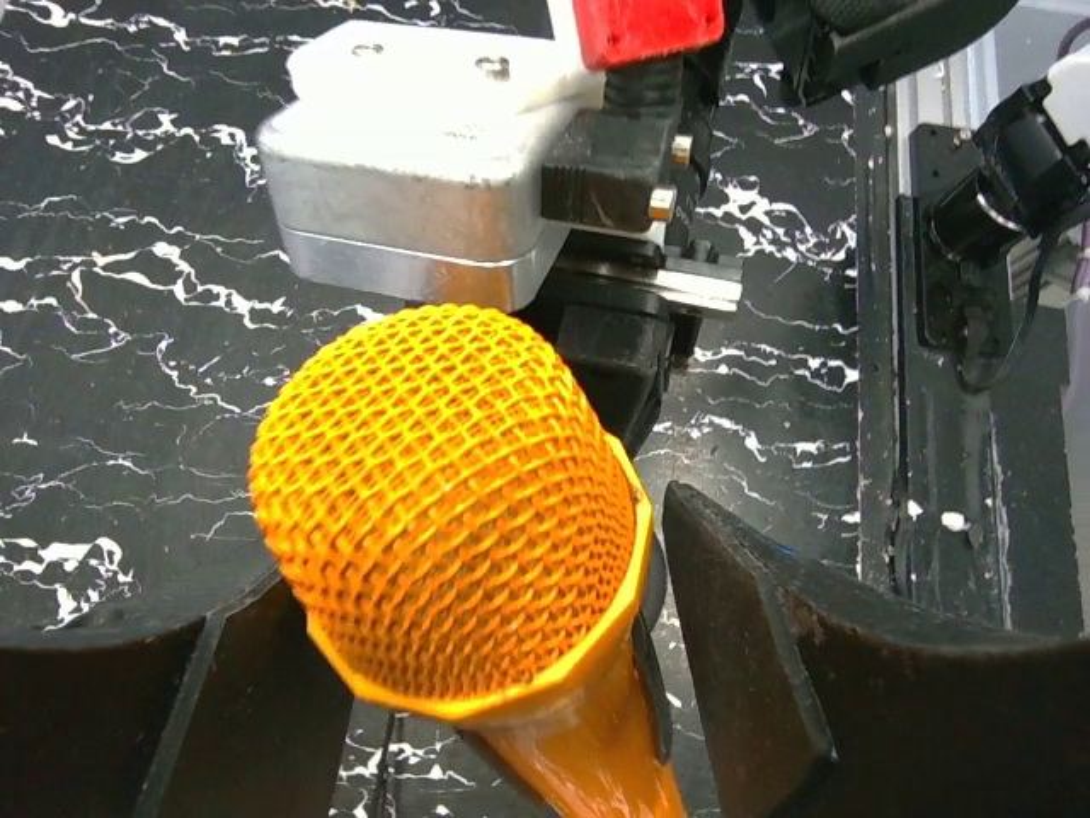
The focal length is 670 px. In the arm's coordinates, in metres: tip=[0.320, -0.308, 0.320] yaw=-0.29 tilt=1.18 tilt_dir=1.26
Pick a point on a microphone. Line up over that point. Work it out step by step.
Microphone: pixel (452, 512)
Where the gripper would land: (524, 495)
Error right in the picture ≈ -0.010 m
Error up in the picture ≈ -0.018 m
Picture right, in the arm's axes = (cos(yaw), sin(yaw)) = (cos(-0.29), sin(-0.29)) = (0.958, -0.286)
Picture up, in the arm's axes = (-sin(yaw), cos(yaw)) = (0.286, 0.958)
Move = error right × picture right + error up × picture up = -0.010 × (0.958, -0.286) + (-0.018) × (0.286, 0.958) = (-0.015, -0.014) m
New position = tip + move = (0.320, -0.308) + (-0.015, -0.014) = (0.305, -0.322) m
Distance to move = √((-0.015)² + (-0.014)²) = 0.021 m
Lined up already (within 0.02 m)? 0.021 ≥ 0.02, so no
